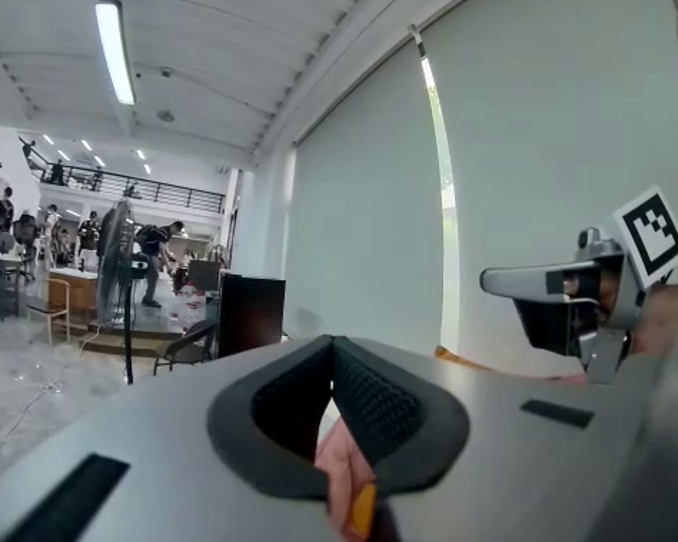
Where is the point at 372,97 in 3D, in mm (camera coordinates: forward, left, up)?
(1183, -251, 1175)

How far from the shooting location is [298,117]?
185.6cm

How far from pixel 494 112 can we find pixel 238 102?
8.094 feet

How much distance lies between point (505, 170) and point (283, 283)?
132.1cm

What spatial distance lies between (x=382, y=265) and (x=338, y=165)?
34.53 inches

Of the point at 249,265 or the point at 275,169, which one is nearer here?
the point at 275,169

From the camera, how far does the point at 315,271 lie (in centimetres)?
166.4

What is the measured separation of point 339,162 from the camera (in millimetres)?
1479

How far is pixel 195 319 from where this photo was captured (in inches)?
86.13

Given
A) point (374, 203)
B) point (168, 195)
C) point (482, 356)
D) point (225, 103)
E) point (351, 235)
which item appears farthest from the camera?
point (168, 195)

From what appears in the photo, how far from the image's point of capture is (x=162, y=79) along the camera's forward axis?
123.8 cm

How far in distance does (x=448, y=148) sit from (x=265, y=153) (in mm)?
2586

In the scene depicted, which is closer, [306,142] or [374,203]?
[374,203]

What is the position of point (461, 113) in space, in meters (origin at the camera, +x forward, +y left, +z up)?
(0.729, -0.559, 0.671)

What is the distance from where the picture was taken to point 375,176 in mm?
1176

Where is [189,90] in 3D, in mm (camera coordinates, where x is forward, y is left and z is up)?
(1490, 1603, 1872)

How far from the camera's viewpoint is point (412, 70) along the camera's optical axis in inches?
35.45

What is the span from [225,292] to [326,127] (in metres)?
1.607

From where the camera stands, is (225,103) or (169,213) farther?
(169,213)

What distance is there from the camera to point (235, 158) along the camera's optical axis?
109.29 inches

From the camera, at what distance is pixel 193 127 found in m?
2.146

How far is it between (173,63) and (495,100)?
2.563m

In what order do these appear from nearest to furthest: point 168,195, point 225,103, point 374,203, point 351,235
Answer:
point 374,203 → point 351,235 → point 225,103 → point 168,195
